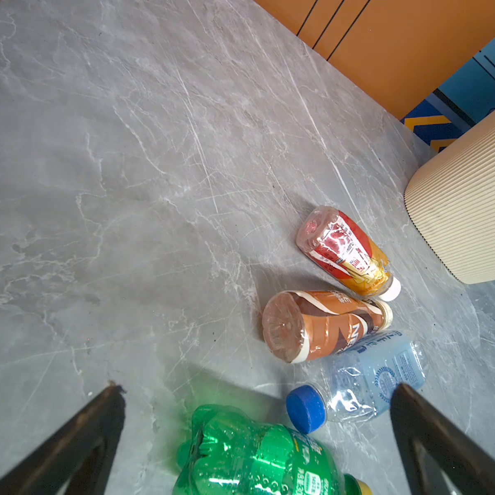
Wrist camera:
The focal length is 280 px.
Input: If detections are sorted by top-left-origin y in descending order, which comes first, the green bottle @ 242,456 or the brown bottle @ 316,322?
Output: the green bottle
Input: Rejecting the object shown lower in the frame, which of the blue cap @ 305,406 or the brown bottle @ 316,322 would be chosen?
Output: the brown bottle
